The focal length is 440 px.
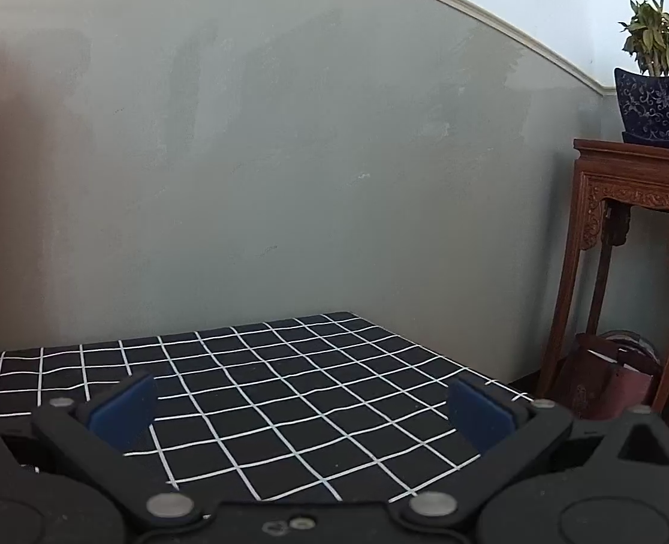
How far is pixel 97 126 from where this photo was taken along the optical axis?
419mm

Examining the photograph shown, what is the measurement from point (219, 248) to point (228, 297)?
0.207 ft

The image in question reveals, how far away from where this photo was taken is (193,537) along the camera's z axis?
0.049 m

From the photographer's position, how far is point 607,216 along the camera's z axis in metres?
0.941

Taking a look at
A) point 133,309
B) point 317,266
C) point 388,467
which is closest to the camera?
point 388,467

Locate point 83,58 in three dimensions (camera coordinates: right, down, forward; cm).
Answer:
(-27.0, -23.5, 39.1)

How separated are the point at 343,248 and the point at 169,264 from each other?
24.8cm

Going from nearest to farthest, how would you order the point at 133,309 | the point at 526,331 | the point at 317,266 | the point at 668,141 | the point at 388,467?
the point at 388,467, the point at 133,309, the point at 317,266, the point at 668,141, the point at 526,331

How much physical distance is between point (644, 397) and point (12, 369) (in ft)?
3.271

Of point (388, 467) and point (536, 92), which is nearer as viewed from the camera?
point (388, 467)

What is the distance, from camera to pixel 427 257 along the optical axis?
2.412 feet

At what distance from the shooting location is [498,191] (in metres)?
0.818

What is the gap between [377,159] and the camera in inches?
25.17

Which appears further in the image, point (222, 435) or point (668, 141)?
point (668, 141)

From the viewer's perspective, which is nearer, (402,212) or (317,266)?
(317,266)

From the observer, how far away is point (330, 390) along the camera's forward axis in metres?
0.404

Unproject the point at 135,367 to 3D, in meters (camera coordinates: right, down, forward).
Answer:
(-0.196, 0.095, 0.403)

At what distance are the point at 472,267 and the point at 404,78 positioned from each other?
14.39 inches

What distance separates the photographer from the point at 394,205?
67.4cm

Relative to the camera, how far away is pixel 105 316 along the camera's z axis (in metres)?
0.462

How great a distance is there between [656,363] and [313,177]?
2.745 feet

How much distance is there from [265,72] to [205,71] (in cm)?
7.8

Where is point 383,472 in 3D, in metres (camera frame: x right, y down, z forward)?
(0.035, 0.138, 0.285)
